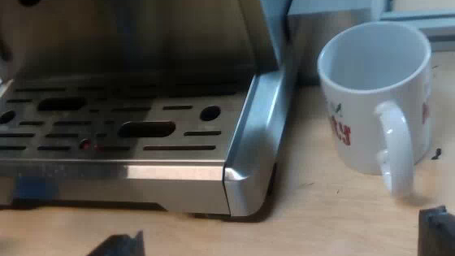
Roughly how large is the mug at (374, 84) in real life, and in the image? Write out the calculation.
Actual size ≈ 12.2 cm
Opposite edges: (374, 22), (374, 175)
Size in pixels = 175 − 22 = 153 px
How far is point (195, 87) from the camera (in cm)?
45.8
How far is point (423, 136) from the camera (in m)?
0.395
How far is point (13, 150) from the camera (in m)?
0.460
